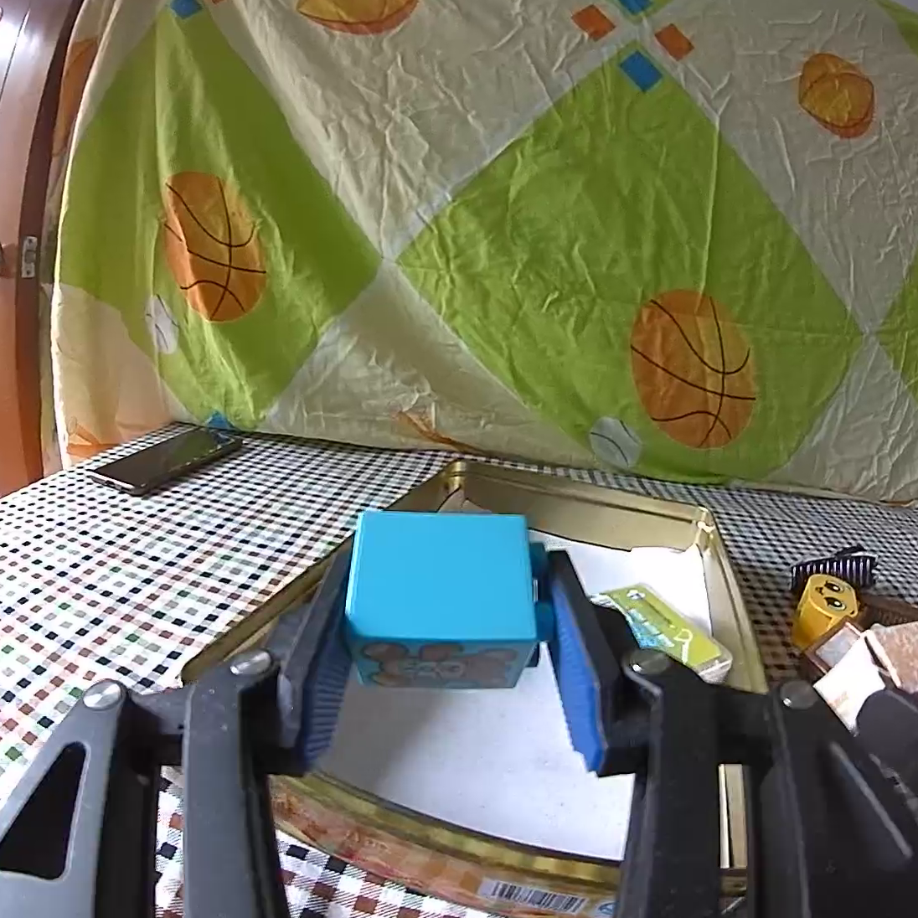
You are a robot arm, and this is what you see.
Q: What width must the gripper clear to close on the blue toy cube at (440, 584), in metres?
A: Roughly 0.038 m.
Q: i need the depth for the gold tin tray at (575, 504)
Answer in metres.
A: Roughly 0.362 m.
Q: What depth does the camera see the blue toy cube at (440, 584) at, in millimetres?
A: Roughly 99 mm.
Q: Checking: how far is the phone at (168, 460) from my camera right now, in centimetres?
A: Roughly 42.5 cm.
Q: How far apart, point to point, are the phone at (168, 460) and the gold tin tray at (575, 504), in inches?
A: Roughly 14.1 in.
